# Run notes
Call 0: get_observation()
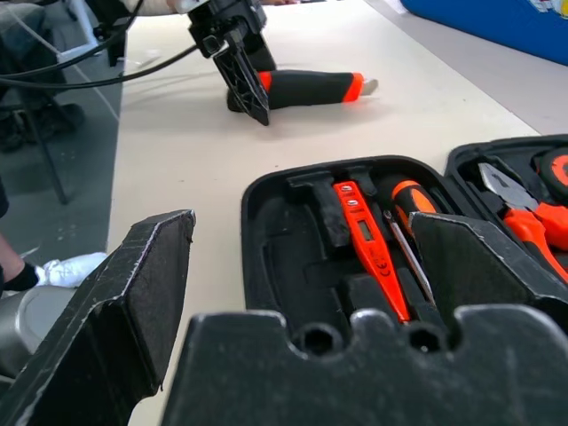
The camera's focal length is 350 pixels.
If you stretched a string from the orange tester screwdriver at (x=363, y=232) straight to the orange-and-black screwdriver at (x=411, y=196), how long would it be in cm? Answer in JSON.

{"answer_cm": 4.6}

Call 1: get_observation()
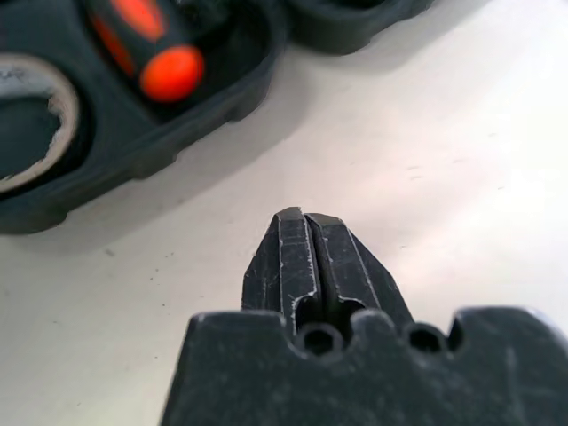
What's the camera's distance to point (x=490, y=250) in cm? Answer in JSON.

{"answer_cm": 14.8}

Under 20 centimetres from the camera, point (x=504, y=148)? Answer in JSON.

{"answer": true}

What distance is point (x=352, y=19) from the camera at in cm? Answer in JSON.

{"answer_cm": 14.4}

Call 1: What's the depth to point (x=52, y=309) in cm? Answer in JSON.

{"answer_cm": 12.3}

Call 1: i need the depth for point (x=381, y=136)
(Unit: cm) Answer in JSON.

{"answer_cm": 16.0}

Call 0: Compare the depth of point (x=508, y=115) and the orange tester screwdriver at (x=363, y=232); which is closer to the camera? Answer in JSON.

{"answer": "orange tester screwdriver at (x=363, y=232)"}

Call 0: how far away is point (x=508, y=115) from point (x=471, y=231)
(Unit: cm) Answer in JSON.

{"answer_cm": 35.0}

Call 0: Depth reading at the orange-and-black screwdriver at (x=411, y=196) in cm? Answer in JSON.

{"answer_cm": 23.5}

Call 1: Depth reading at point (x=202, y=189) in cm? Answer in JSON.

{"answer_cm": 14.3}

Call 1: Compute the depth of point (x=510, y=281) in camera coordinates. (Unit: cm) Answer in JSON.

{"answer_cm": 14.5}

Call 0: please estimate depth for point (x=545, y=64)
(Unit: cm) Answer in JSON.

{"answer_cm": 43.3}

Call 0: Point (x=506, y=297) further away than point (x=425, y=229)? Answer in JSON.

{"answer": false}

